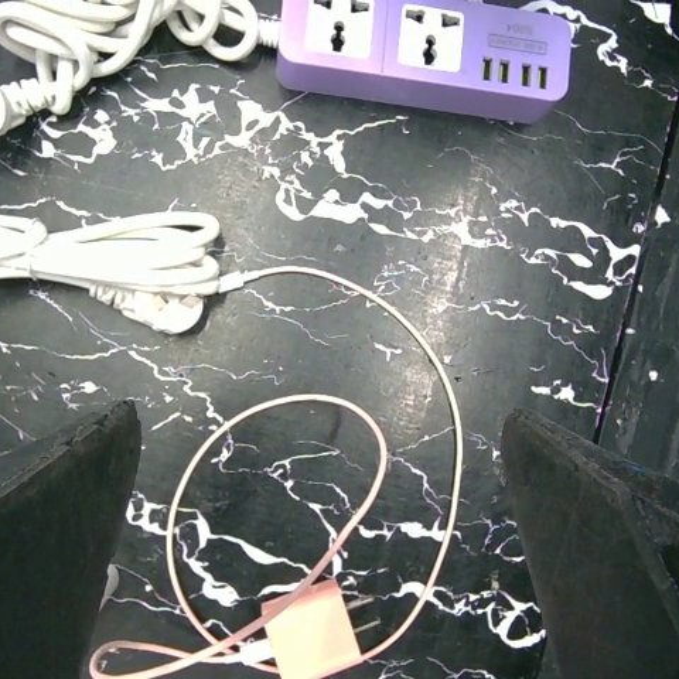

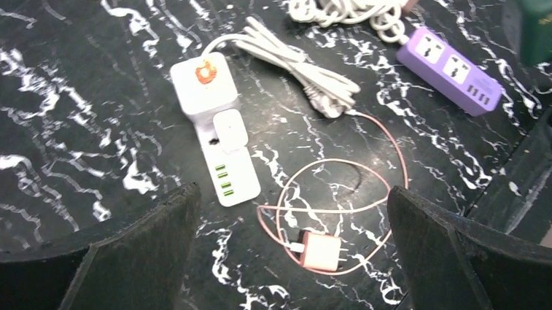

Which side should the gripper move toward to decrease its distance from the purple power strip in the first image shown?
right
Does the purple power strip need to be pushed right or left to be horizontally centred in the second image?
left
